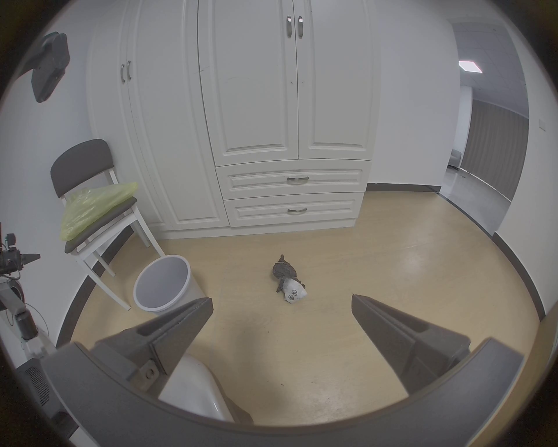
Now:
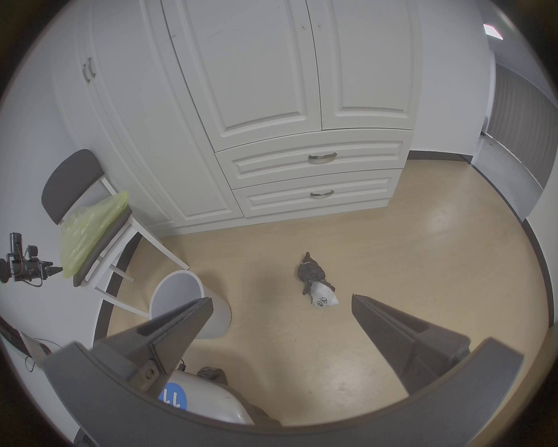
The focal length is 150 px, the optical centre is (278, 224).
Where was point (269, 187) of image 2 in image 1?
[254, 201]
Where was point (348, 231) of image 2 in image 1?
[318, 244]
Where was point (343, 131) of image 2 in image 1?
[314, 160]
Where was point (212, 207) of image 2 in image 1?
[203, 214]
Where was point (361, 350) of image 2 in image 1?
[331, 342]
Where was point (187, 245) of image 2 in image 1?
[174, 248]
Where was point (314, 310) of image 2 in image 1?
[286, 305]
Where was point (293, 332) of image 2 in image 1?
[266, 324]
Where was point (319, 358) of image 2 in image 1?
[291, 349]
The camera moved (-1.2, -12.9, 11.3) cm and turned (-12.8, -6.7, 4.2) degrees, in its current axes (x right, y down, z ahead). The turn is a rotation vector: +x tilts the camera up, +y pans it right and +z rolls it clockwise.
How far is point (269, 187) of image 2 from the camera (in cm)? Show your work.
Same point in image 1: (254, 201)
Lens distortion: small
Corrected for the turn = (254, 201) rotated by (12.8, 6.7, -4.2) degrees = (268, 167)
Shift in y = 167 - 187 = -20 px
Pixels from centre = 167 - 224 = -57 px
Depth = (focal length * move down - pixels from centre * move ahead) / shift = (150 * (-12.9) - (-57) * 11.3) / (-20) = (-1935 - (-644.1)) / (-20) = -1290.9 / (-20) = 64.5 cm
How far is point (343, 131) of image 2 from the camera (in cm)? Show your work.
Same point in image 1: (314, 160)
Lens distortion: too large to triangulate
Depth by eye: about 45.6 cm
